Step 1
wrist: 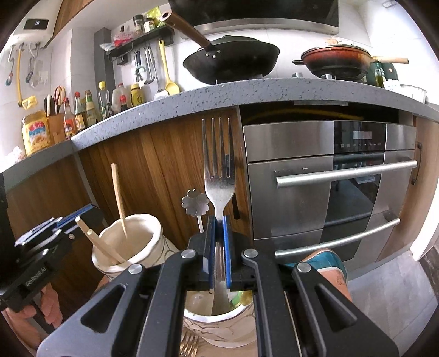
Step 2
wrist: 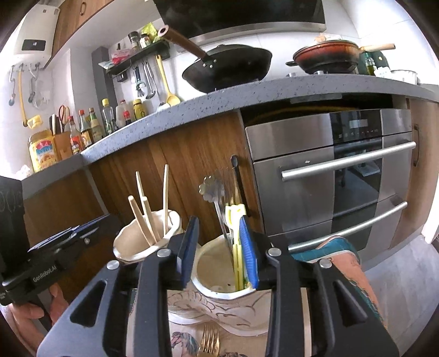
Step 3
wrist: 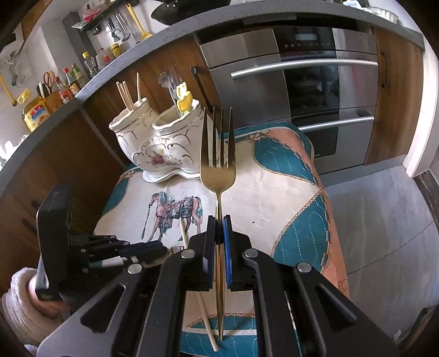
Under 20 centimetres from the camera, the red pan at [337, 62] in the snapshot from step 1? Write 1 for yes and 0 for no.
0

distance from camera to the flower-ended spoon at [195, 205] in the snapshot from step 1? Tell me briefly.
16 centimetres from the camera.

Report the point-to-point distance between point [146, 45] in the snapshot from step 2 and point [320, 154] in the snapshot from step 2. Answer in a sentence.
I get 95 centimetres.

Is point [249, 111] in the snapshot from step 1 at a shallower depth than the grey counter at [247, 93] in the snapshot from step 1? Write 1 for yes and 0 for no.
0

